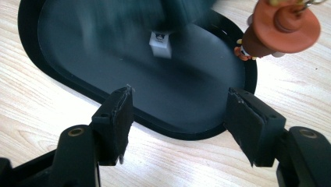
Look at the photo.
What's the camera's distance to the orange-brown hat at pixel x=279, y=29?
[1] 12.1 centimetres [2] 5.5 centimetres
[1]

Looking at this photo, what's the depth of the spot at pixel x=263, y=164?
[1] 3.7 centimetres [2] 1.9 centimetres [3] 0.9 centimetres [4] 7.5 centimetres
[4]

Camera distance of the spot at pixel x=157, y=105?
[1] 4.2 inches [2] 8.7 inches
[2]

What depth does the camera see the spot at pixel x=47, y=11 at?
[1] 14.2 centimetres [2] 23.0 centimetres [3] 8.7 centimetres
[2]

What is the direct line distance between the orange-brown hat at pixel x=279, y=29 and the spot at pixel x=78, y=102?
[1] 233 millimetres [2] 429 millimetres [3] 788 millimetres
[1]

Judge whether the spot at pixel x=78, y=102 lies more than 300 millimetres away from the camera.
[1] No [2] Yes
[1]

